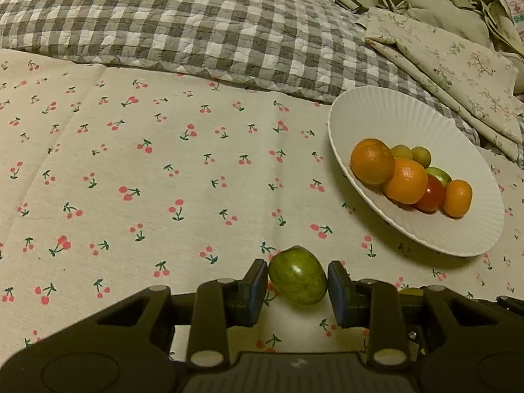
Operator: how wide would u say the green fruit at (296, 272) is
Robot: 2.6 cm or so.
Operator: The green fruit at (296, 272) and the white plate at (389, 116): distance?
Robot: ~25.2 cm
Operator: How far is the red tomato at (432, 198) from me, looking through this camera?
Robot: The red tomato at (432, 198) sits about 27.1 cm away.
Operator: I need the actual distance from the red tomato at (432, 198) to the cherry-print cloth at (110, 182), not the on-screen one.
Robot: roughly 27.7 cm
